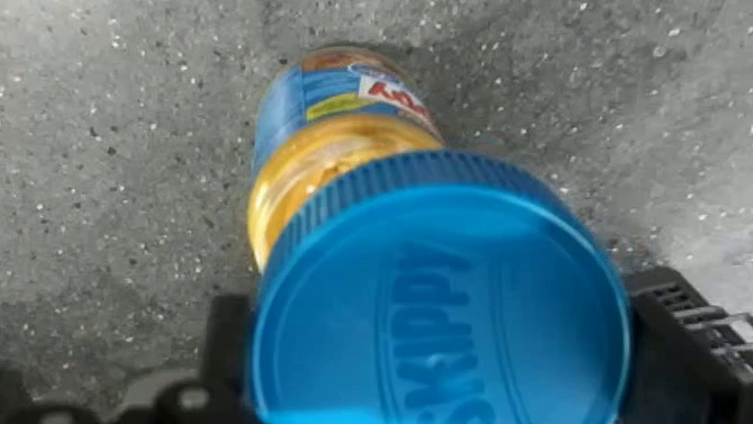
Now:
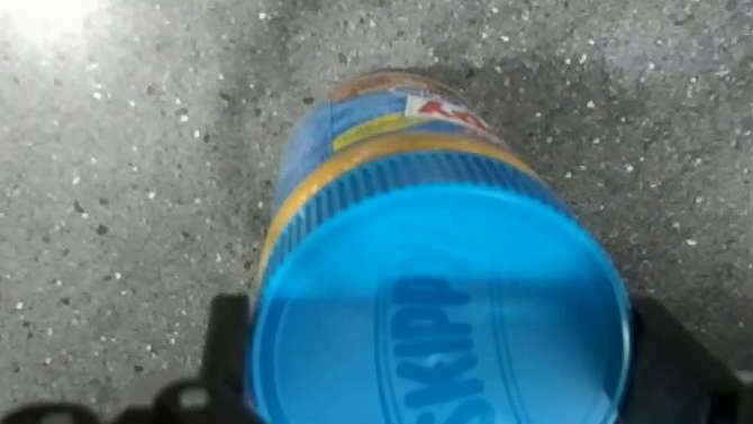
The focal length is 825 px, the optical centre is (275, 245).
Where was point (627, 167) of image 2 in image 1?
[522, 130]
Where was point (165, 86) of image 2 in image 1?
[171, 41]
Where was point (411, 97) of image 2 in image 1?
[364, 77]
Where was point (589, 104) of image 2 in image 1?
[497, 80]
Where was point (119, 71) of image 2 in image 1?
[135, 27]
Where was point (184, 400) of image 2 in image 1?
on the gripper
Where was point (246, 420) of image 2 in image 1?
on the gripper
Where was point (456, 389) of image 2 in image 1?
moved
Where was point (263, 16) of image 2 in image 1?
out of view
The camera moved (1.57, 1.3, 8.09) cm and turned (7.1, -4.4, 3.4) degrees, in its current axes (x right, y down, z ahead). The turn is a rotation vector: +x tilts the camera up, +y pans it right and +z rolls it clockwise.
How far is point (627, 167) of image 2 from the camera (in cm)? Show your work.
Same point in image 1: (522, 130)
Lens distortion: small
Corrected for the turn = (522, 130) rotated by (-7.1, 4.4, -3.4) degrees = (585, 215)
Shift in y = 215 - 167 = 48 px
Pixels from centre = 215 - 245 = -30 px
Depth = (focal length * move down - pixels from centre * move ahead) / shift = (825 * 1.3 - (-30) * 8.09) / 48 = (1072.5 - (-242.7)) / 48 = 1315.2 / 48 = 27.4 cm
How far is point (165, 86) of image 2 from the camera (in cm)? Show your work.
Same point in image 1: (171, 41)
Lens distortion: small
Corrected for the turn = (171, 41) rotated by (-7.1, 4.4, -3.4) degrees = (228, 152)
Shift in y = 152 - 86 = 66 px
Pixels from centre = 152 - 245 = -93 px
Depth = (focal length * move down - pixels from centre * move ahead) / shift = (825 * 1.3 - (-93) * 8.09) / 66 = (1072.5 - (-752.37)) / 66 = 1824.87 / 66 = 27.6 cm
